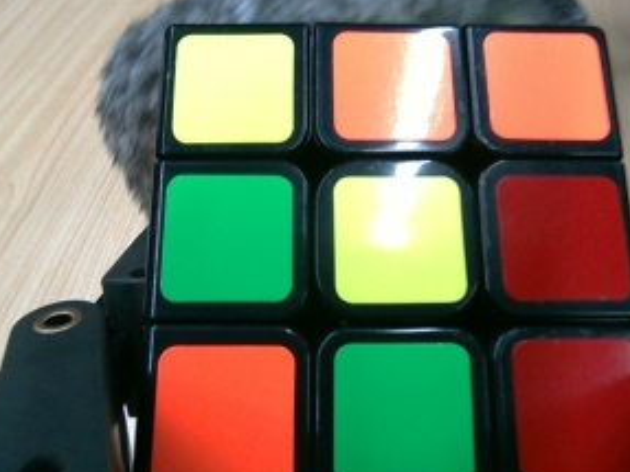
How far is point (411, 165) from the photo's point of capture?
0.234ft

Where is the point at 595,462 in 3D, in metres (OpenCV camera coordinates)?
(0.037, 0.030, 0.062)

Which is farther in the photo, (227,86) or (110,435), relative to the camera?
(227,86)

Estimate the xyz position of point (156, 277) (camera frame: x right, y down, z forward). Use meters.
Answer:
(-0.023, 0.006, 0.070)

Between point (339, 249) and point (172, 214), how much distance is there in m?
0.025

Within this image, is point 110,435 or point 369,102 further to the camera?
point 369,102

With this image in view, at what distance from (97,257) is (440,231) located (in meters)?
0.200

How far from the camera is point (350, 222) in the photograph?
2.78 inches

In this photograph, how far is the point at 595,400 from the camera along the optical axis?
0.209ft

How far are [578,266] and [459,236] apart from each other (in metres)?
0.018

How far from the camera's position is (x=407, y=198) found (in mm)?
71

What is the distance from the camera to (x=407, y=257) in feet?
0.229

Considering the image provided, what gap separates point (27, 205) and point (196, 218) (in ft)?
0.750

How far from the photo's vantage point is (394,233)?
70 millimetres

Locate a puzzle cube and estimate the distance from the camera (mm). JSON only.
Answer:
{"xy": [398, 253], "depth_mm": 70}

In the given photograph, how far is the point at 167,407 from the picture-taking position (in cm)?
6.7

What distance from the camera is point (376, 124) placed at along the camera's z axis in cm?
7.2
